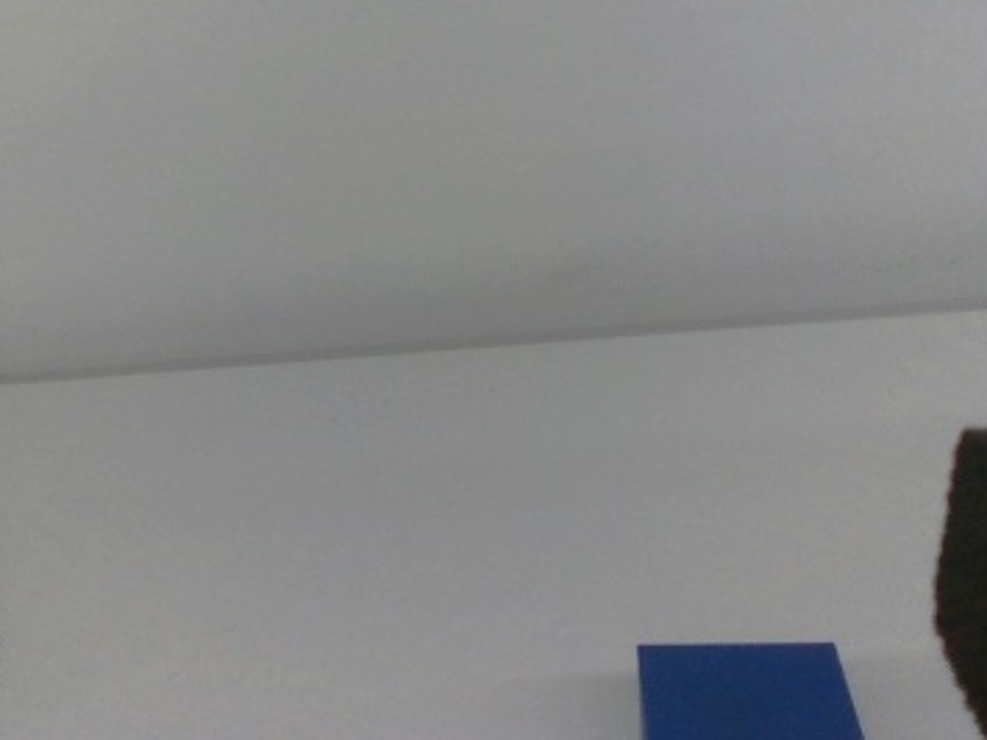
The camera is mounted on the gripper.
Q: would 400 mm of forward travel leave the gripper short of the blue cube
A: no
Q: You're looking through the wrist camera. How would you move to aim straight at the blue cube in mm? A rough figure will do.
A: right by 81 mm, down by 154 mm
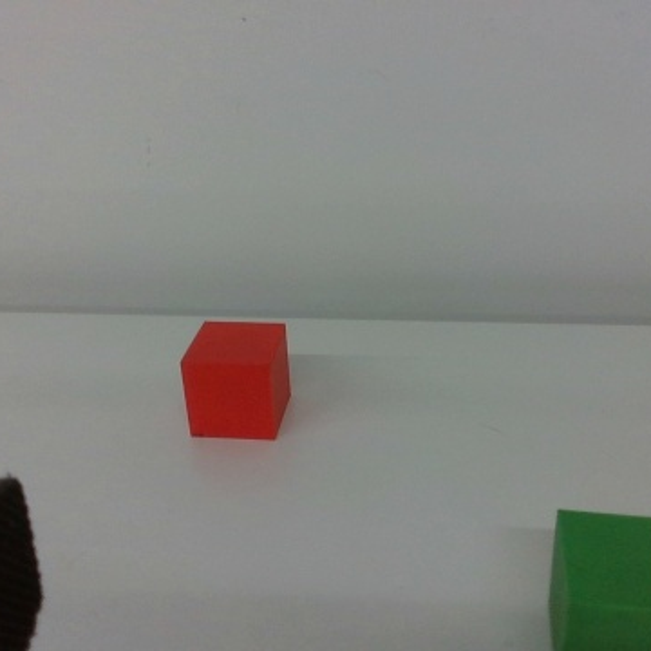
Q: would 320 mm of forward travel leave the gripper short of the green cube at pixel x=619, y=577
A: no
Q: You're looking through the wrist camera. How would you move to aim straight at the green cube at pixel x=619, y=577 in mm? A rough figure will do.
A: right by 95 mm, down by 106 mm
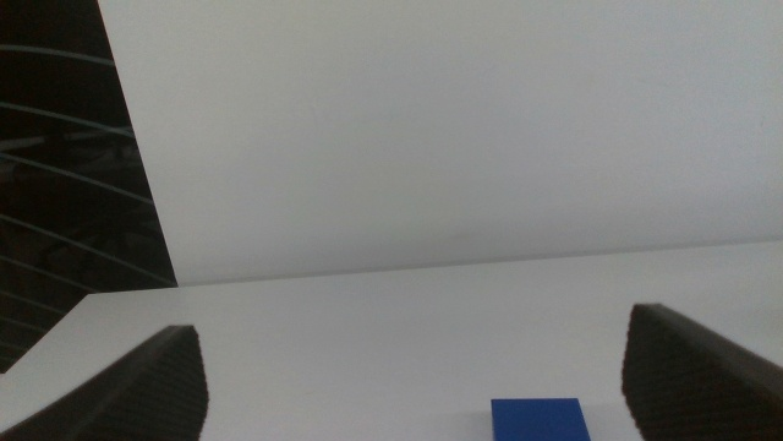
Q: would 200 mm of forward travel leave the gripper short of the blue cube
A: no
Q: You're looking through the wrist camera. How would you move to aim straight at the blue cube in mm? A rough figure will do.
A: right by 80 mm, down by 155 mm
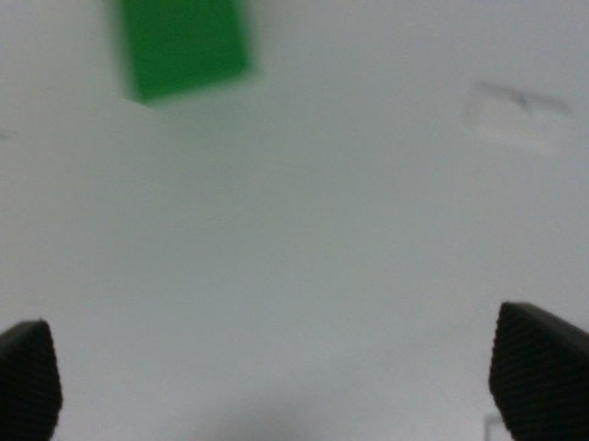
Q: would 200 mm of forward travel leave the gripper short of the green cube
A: no
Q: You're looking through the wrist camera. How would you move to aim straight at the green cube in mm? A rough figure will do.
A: left by 34 mm, up by 61 mm
